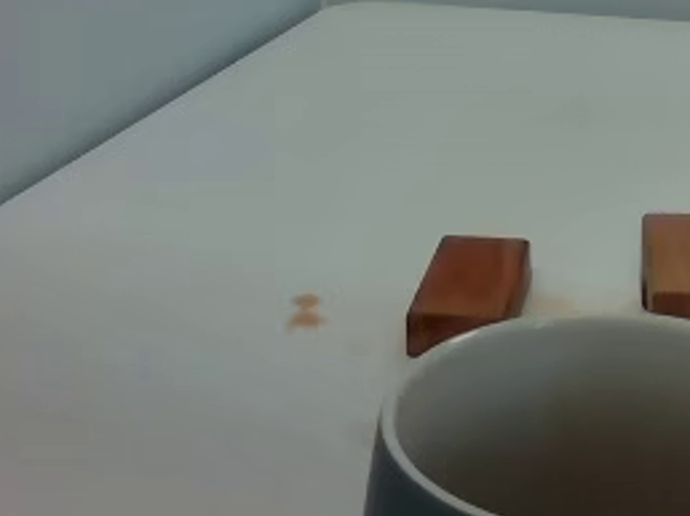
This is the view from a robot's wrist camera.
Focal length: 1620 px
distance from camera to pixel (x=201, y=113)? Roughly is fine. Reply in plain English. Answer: Measured from the camera, pixel (x=201, y=113) is 73 cm away.
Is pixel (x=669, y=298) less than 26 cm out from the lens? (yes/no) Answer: No
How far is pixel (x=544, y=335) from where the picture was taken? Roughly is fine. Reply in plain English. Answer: The distance between the camera and pixel (x=544, y=335) comes out to 31 cm.
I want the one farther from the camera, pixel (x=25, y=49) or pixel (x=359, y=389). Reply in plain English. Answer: Comparing how far pixel (x=25, y=49) and pixel (x=359, y=389) are from the camera, the farther is pixel (x=25, y=49).
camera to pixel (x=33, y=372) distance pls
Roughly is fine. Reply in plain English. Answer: In this image, the depth of pixel (x=33, y=372) is roughly 50 cm.
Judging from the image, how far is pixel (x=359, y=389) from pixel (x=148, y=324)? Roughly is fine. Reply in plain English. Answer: The direct distance between pixel (x=359, y=389) and pixel (x=148, y=324) works out to 8 cm.
